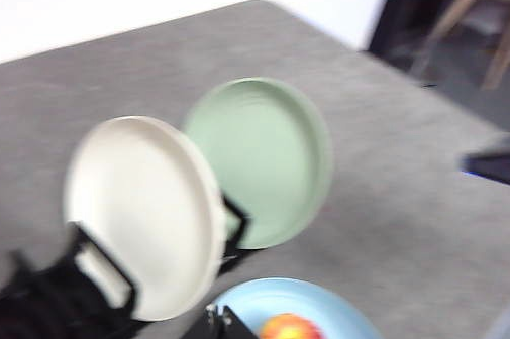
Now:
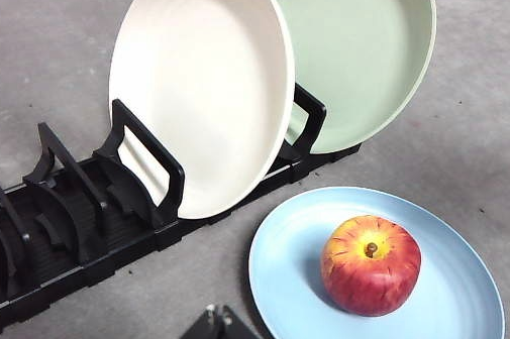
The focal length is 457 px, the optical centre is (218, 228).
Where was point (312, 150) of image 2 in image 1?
[246, 246]
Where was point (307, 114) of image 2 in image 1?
[240, 219]
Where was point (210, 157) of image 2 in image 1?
[161, 266]
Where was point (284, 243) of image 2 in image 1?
hidden
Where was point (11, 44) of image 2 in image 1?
out of view
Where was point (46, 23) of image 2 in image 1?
[0, 123]
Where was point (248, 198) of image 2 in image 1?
hidden
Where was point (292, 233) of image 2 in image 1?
hidden
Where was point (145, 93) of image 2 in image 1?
[102, 208]
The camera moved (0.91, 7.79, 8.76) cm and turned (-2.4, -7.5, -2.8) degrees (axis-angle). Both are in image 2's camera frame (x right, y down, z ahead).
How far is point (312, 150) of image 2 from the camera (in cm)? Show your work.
In image 1: (246, 246)
Lens distortion: small
With the camera's turn undone = (246, 246) rotated by (2.4, 7.5, 2.8) degrees = (306, 230)
Parallax in y = 230 - 150 = 80 px
Pixels from centre = 230 - 228 = 2 px
Depth = (focal length × move down - pixels from centre × move ahead) / parallax = (457 × 7.79 - 2 × 8.76) / 80 = (3560.03 - 17.52) / 80 = 3542.51 / 80 = 44.3 cm
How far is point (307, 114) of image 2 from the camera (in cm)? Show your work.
In image 1: (240, 219)
Lens distortion: small
With the camera's turn undone = (240, 219) rotated by (2.4, 7.5, 2.8) degrees = (302, 202)
Parallax in y = 202 - 114 = 88 px
Pixels from centre = 202 - 228 = -26 px
Depth = (focal length × move down - pixels from centre × move ahead) / parallax = (457 × 7.79 - (-26) × 8.76) / 88 = (3560.03 - (-227.76)) / 88 = 3787.79 / 88 = 43.0 cm
